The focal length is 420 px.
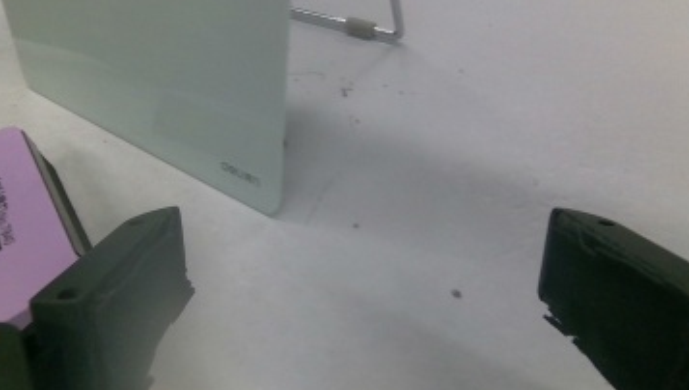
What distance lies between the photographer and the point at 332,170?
0.191 metres

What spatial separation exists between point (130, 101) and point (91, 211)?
2.21 inches

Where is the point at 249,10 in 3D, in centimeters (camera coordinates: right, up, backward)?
(-3.2, 6.2, -14.0)

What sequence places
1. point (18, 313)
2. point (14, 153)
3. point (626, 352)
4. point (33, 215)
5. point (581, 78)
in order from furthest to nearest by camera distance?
point (581, 78) → point (14, 153) → point (33, 215) → point (18, 313) → point (626, 352)

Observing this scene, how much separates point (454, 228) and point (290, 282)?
0.220ft

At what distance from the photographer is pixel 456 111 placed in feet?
0.687

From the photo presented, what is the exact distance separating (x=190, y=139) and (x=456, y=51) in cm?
15.4

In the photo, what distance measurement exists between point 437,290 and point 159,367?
0.100 meters

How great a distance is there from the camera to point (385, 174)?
0.615 ft

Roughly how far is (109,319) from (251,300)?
0.092 m

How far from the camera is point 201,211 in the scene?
0.183 m

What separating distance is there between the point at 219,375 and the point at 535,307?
0.356 ft

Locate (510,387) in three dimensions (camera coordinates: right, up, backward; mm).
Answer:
(50, -58, -129)

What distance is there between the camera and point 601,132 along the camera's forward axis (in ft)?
0.630

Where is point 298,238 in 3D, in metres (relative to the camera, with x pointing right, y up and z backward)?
(-0.019, -0.018, -0.169)

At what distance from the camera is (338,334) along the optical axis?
14.3cm

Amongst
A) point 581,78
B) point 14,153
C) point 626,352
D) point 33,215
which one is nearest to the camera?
point 626,352

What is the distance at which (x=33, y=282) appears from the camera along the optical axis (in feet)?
0.435

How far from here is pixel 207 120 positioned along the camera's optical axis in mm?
174

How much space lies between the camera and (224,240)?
17.2 cm

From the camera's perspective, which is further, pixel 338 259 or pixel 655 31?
pixel 655 31

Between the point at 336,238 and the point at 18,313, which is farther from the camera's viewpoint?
the point at 336,238

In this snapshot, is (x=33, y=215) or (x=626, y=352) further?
(x=33, y=215)
